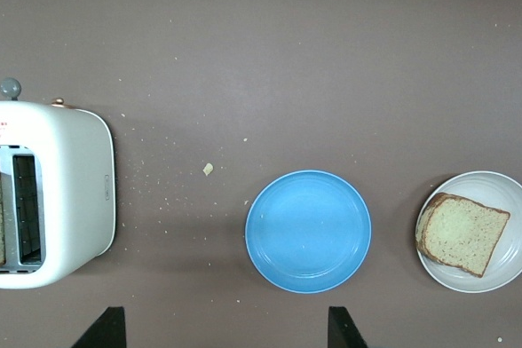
Before approaching the toaster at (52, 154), the arm must first move 0.215m left and 0.076m up.
Compared with the fingertips, the blue plate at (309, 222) sits off to the side by 0.106m right.
Moving straight along its axis, the tool tip reaches the level of the blue plate after 0.390m.
